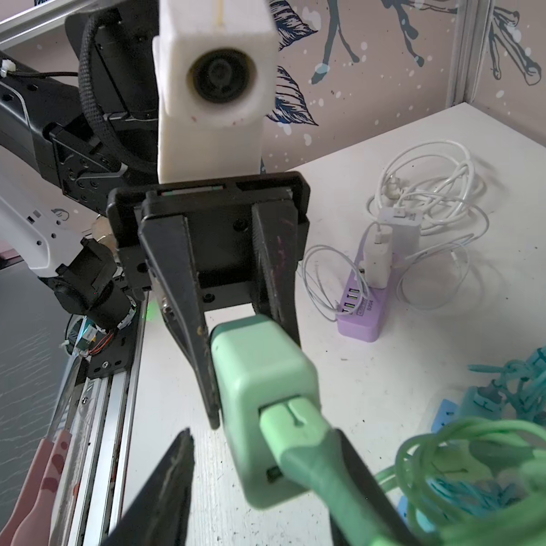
How much approach distance remains between the fingertips and the white plug at <378, 241>?
[a] 26.8 cm
[b] 96.0 cm
[c] 50.7 cm
[d] 14.1 cm
[a]
Is the gripper to the left of the white plug at <378, 241> in the image?
[a] No
[b] Yes
[b]
displacement to the mint green plug at <266, 372>, fingertip origin, gripper axes
[a] right by 0.1 cm, down by 2.9 cm, back by 0.1 cm
[b] right by 0.1 cm, up by 2.9 cm, back by 0.1 cm
[b]
